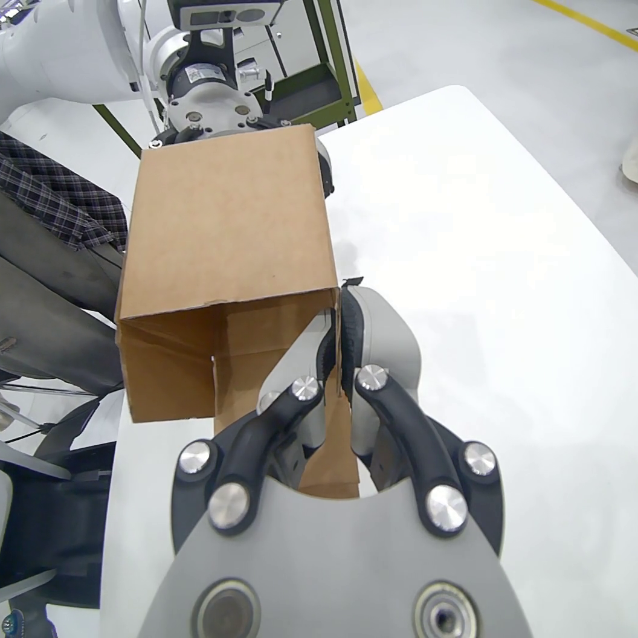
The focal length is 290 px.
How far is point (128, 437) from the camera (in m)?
0.342
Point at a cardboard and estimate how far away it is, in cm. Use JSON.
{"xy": [229, 266], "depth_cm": 11.1}
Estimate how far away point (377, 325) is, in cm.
9.8
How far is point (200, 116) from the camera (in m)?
0.219
